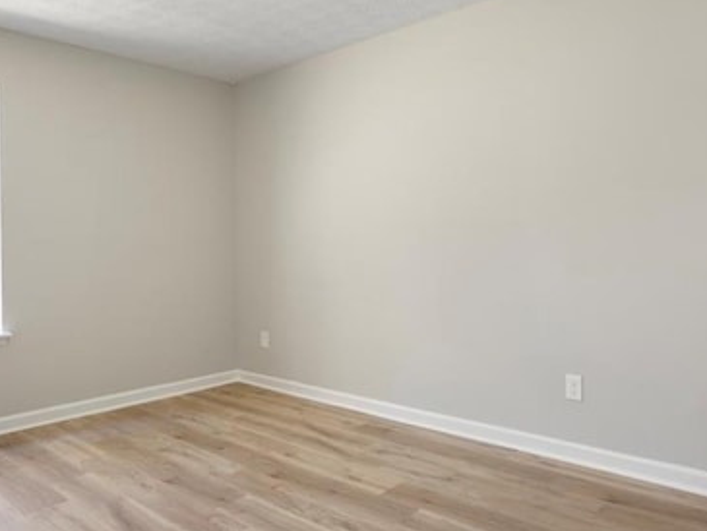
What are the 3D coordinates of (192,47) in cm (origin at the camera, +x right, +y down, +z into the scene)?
(-109, -148, 387)

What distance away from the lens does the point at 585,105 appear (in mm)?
2813

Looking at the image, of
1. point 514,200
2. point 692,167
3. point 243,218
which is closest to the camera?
point 692,167

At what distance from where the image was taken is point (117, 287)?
159 inches

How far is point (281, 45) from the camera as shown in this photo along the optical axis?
3.87 m

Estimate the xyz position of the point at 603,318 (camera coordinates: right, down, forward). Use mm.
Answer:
(1240, 264, 2769)

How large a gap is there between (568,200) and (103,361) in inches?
127

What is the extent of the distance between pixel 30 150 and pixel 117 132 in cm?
59

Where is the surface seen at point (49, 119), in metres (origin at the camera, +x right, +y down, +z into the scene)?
(-1.97, -0.95, 3.70)

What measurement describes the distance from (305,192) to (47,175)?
5.59ft

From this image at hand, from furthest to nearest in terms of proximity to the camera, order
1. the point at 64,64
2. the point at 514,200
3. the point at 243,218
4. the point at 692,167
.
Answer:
1. the point at 243,218
2. the point at 64,64
3. the point at 514,200
4. the point at 692,167

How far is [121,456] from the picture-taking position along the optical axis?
3057 millimetres

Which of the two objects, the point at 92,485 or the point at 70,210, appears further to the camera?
the point at 70,210

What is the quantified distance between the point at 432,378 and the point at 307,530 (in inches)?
57.1

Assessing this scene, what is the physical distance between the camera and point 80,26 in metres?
3.49

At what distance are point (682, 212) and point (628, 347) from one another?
68 cm

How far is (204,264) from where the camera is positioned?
15.0 ft

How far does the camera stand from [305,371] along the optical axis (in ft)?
14.0

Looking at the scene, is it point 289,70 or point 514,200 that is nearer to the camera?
point 514,200

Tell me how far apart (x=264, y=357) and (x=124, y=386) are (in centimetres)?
105

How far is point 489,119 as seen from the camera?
10.4 ft

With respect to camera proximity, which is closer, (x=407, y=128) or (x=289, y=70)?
(x=407, y=128)

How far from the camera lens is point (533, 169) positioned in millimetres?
3009
